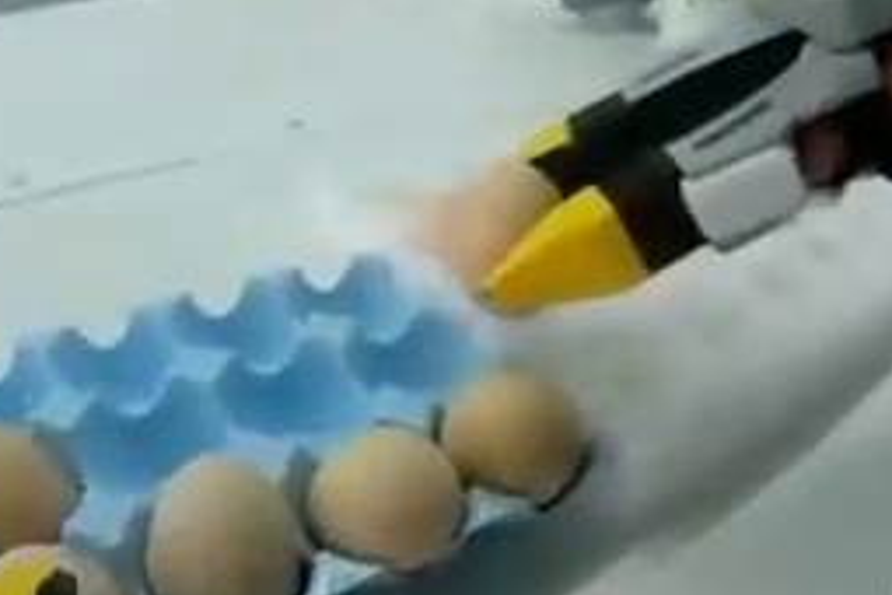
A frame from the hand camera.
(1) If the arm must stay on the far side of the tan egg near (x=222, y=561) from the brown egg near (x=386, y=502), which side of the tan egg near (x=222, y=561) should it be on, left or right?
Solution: Left
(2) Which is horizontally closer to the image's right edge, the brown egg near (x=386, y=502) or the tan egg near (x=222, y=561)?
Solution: The brown egg
